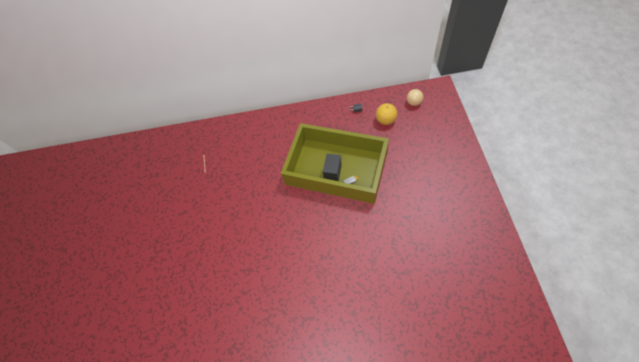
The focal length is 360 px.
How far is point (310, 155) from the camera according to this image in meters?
1.246

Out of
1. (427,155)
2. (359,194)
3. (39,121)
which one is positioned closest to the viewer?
(359,194)

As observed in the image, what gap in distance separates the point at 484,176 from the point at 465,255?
26.9cm

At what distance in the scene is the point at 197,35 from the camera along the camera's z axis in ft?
4.232

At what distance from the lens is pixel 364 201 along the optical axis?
1144 millimetres

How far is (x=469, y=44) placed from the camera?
2.153 m

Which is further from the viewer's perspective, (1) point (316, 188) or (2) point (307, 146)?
(2) point (307, 146)

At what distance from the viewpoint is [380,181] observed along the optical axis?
1.159 meters

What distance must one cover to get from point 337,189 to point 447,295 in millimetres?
429

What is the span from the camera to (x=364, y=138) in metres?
1.174

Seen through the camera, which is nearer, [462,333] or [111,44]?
[462,333]

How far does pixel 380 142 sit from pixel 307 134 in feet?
0.821

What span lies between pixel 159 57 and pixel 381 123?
852 mm

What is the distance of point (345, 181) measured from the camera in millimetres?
1174

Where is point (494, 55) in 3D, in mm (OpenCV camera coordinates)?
(1147, -821, 2388)

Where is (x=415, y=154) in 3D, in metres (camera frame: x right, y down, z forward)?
(0.318, -0.086, 1.207)

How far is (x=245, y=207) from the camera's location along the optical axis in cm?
118.1
